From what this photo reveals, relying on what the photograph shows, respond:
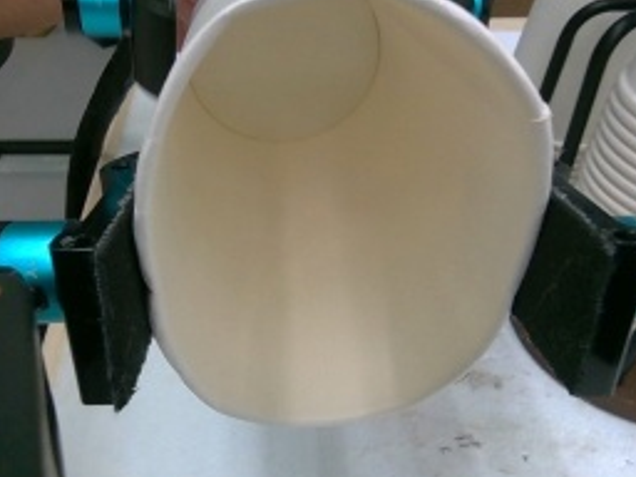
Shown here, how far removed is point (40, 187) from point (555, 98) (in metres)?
1.328

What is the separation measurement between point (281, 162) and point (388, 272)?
0.165 feet

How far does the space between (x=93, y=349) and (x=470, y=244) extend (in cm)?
6.6

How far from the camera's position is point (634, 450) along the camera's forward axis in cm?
21.3

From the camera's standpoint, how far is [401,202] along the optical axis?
4.73 inches

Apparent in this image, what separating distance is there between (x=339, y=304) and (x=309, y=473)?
11.3 cm

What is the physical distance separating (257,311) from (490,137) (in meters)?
0.053

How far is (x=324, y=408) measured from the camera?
99mm

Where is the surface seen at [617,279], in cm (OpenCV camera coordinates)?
(4.0, 0.5, 7.6)

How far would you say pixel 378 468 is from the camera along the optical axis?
0.202 m

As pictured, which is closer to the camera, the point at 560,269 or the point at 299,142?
the point at 560,269

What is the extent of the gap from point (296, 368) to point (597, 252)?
54 mm

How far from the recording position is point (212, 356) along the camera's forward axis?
0.305 ft

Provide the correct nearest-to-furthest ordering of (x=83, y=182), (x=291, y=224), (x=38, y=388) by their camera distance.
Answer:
(x=38, y=388), (x=291, y=224), (x=83, y=182)

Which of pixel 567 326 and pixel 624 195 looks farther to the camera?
pixel 624 195

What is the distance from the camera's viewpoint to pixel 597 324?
78mm

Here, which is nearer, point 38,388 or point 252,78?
point 38,388

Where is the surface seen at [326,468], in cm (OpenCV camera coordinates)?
(0.3, 8.4, 20.1)

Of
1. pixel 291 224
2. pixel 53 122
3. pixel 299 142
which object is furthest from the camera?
pixel 53 122

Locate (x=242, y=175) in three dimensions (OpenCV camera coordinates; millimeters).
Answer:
(-19, -16, 136)

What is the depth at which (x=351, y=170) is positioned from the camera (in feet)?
0.454

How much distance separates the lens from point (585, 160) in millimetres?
222

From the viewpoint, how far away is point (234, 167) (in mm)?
136
